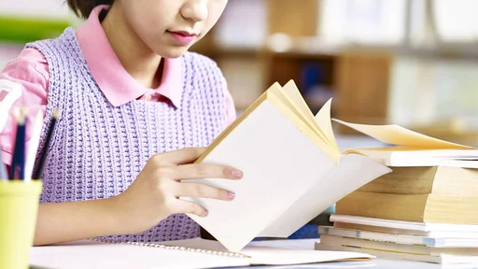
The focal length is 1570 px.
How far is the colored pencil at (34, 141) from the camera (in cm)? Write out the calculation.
Edges: (39, 109), (25, 181)
True size across the view ≈ 6.1 cm
Apparent size = √((39 - 25)² + (181 - 109)²) = 73 px
Depth = focal length · true size / apparent size = 1570 · 6.1 / 73 = 131.2 cm
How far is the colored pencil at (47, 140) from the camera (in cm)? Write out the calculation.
Edges: (56, 109), (35, 179)
True size across the view ≈ 6.2 cm
Apparent size = √((56 - 35)² + (179 - 109)²) = 73 px
Depth = focal length · true size / apparent size = 1570 · 6.2 / 73 = 133.3 cm
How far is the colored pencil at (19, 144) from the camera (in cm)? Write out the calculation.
Edges: (21, 110), (16, 179)
True size across the view ≈ 5.7 cm
Apparent size = √((21 - 16)² + (179 - 110)²) = 69 px
Depth = focal length · true size / apparent size = 1570 · 5.7 / 69 = 129.7 cm
